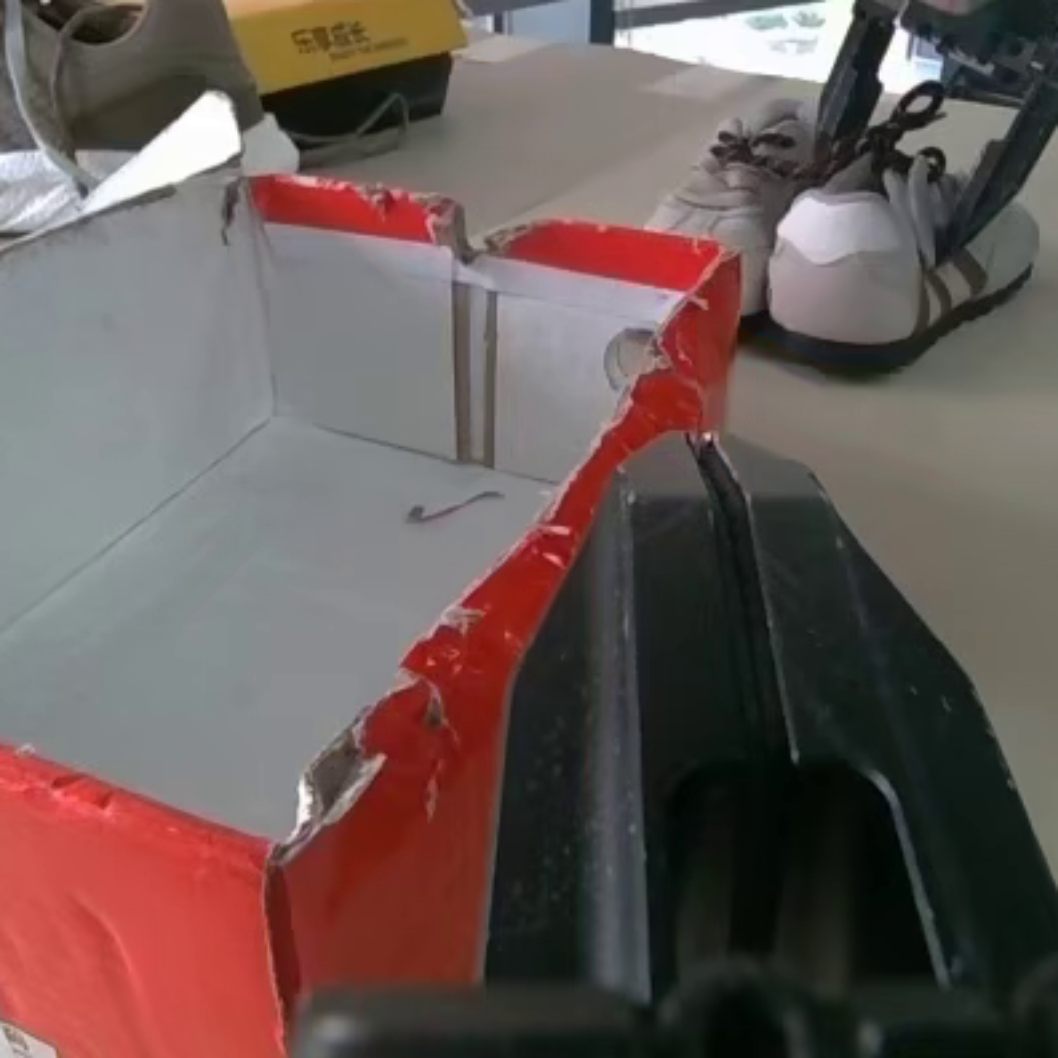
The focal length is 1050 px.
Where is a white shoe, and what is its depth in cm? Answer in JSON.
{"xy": [864, 281], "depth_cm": 33.9}
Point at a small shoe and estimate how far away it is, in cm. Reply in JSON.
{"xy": [733, 201], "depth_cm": 37.7}
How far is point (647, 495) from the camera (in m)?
0.079
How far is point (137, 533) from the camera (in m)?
0.264
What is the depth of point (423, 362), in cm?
28.9
